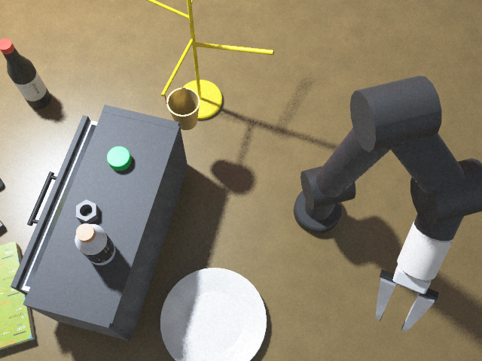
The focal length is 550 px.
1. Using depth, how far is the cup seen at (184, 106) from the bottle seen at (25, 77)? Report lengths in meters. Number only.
0.39
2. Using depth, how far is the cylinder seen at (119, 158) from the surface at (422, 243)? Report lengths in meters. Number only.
0.59
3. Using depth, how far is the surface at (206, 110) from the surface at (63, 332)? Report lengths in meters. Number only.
0.62
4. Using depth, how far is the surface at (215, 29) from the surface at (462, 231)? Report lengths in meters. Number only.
0.82
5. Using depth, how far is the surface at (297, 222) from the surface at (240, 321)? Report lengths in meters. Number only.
0.26
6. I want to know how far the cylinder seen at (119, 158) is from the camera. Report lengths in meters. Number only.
1.09
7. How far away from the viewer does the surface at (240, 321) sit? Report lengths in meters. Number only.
1.19
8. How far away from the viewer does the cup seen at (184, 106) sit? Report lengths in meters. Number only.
1.20
